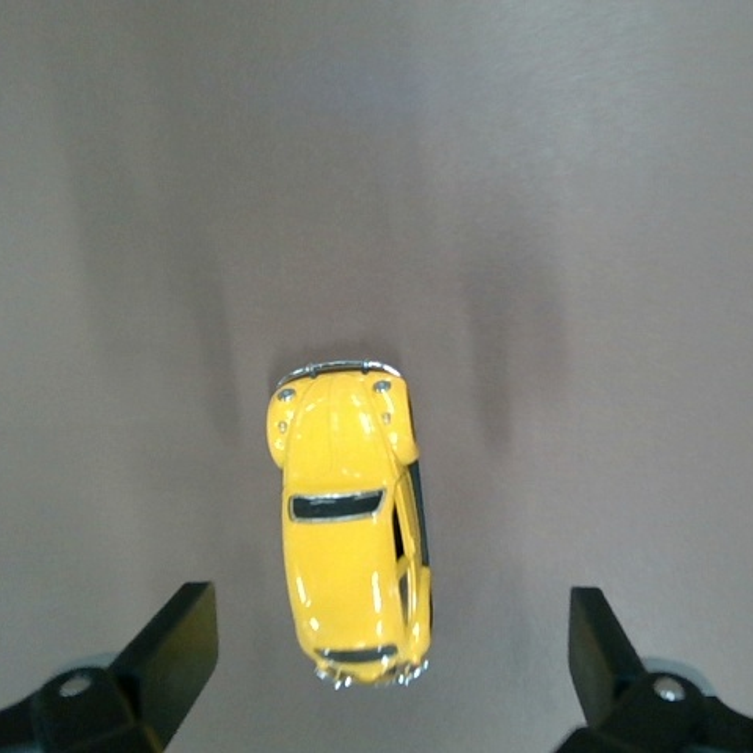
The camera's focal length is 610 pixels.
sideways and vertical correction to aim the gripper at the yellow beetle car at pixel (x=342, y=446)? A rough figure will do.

18 millimeters left, 36 millimeters up.

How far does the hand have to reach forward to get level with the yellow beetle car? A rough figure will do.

Roughly 27 millimeters.

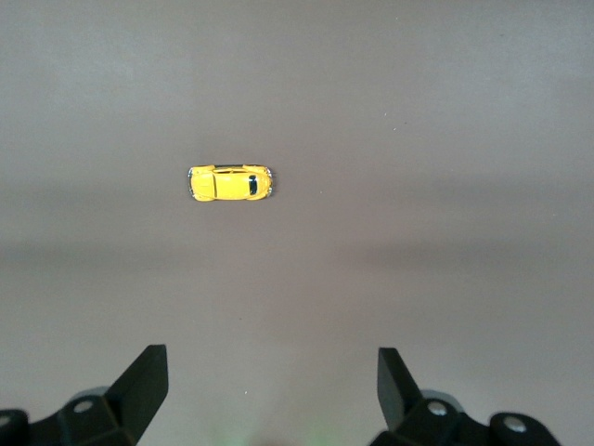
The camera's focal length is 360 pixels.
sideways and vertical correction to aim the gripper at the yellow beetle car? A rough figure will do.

82 millimeters left, 79 millimeters up.

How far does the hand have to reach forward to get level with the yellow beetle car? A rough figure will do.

Roughly 308 millimeters.

